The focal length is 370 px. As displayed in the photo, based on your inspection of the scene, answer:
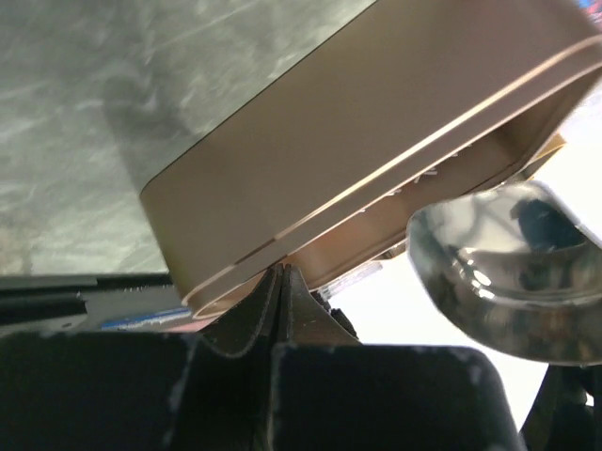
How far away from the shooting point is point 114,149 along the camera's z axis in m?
0.130

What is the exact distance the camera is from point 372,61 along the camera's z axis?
0.410 feet

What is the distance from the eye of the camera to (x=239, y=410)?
0.057 metres

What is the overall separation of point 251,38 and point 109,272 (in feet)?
0.566

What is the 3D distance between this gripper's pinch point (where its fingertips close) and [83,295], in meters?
0.160

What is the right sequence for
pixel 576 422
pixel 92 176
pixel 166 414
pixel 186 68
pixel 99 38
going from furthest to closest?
1. pixel 576 422
2. pixel 92 176
3. pixel 186 68
4. pixel 99 38
5. pixel 166 414

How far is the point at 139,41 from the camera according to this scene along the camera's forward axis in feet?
0.321

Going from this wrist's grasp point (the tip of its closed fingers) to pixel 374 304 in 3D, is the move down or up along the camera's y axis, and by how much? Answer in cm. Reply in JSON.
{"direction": "down", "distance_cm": 16.9}

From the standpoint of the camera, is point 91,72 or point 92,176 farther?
point 92,176

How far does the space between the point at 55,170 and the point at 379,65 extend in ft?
0.383

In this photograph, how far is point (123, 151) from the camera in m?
0.134

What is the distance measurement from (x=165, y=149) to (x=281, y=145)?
4.7cm

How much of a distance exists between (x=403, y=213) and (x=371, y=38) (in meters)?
0.165

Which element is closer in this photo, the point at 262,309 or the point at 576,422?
the point at 262,309

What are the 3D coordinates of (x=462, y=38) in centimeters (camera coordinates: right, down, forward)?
(5.1, -5.9, 11.4)

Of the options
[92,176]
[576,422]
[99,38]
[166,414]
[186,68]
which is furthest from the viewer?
[576,422]

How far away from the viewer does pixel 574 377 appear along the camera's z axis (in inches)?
10.78

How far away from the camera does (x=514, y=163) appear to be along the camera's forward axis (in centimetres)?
24.6

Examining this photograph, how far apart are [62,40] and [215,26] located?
3.9 centimetres

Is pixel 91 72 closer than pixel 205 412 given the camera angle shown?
No

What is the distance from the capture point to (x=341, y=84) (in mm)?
129

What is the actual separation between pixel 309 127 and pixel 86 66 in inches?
2.78

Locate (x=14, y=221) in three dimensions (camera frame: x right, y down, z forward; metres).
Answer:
(-0.109, -0.003, 0.139)

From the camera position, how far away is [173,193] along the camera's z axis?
0.154 m

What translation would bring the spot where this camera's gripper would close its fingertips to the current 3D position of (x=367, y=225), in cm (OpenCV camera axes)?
(5.8, -1.9, 13.3)

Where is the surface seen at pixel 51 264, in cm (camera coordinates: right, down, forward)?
(-12.4, 1.8, 18.2)

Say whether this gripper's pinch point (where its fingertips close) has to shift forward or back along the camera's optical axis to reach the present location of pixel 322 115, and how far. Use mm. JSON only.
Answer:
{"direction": "back", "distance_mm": 18}
